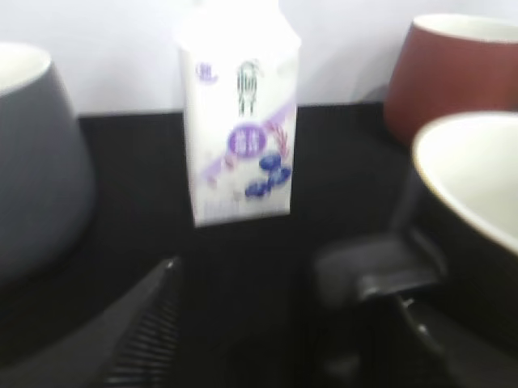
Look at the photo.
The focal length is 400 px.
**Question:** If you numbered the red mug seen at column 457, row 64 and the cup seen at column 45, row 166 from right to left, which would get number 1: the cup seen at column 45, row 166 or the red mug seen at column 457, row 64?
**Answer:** the red mug

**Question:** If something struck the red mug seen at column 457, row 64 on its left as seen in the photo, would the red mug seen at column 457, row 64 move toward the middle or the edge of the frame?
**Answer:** the edge

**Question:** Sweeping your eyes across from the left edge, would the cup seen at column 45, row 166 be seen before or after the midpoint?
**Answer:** before

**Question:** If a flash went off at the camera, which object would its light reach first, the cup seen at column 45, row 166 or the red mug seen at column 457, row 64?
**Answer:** the cup

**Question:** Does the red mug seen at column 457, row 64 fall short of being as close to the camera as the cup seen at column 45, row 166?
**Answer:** yes

